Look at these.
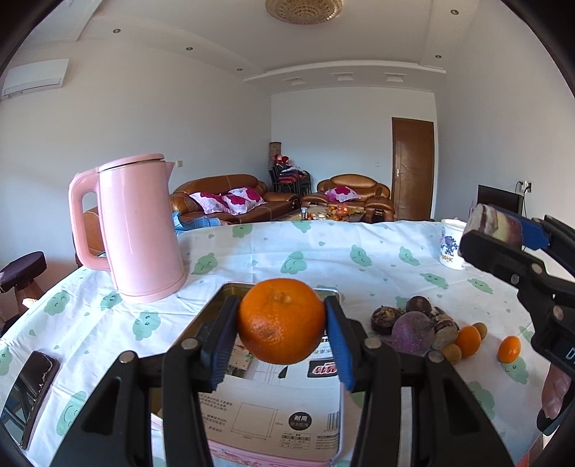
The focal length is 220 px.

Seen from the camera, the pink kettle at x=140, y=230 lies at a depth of 1 foot.
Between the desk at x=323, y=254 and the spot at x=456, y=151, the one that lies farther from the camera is the spot at x=456, y=151.
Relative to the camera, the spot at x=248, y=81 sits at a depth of 11 feet.
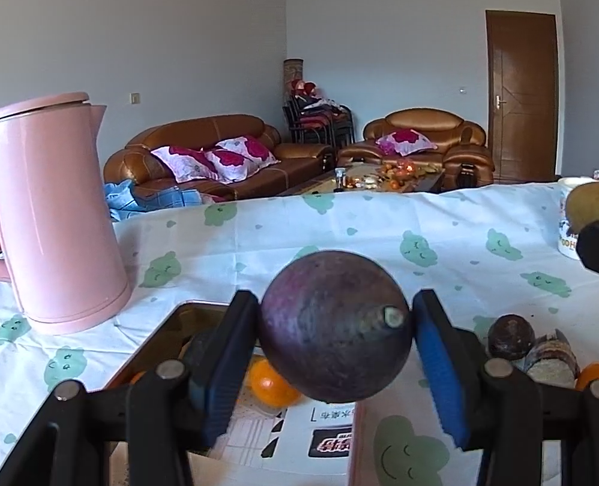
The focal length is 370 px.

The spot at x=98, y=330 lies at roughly 1 foot from the camera.
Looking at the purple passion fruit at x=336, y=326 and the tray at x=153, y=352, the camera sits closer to the purple passion fruit.
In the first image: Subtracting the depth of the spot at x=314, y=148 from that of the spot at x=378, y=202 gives -3 feet.
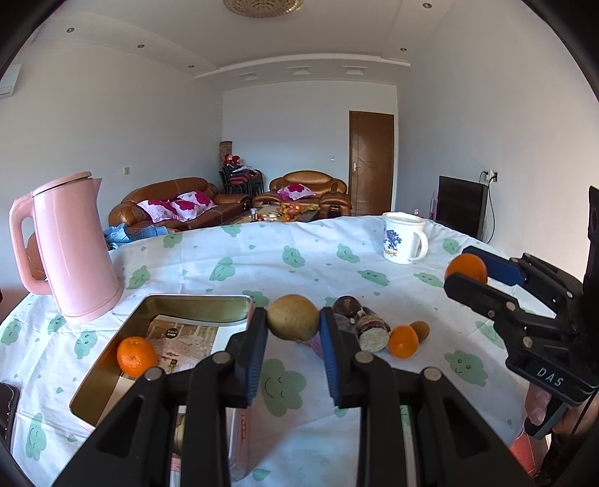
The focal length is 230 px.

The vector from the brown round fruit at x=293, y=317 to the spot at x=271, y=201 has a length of 11 feet.
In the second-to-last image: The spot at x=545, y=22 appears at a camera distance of 10 feet.
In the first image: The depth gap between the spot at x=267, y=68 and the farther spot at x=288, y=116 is 4 feet.
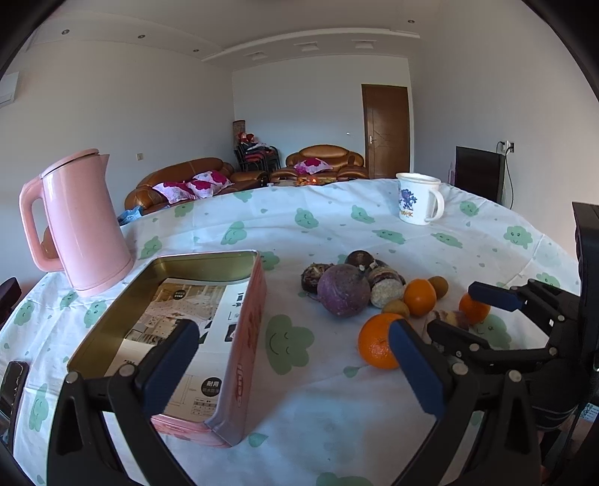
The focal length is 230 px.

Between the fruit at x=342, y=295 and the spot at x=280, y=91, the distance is 16 feet.
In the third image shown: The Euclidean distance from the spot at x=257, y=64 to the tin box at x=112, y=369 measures 14 feet.
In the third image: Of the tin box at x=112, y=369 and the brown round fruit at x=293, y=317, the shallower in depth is the brown round fruit.
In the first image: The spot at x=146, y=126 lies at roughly 7 feet from the camera.
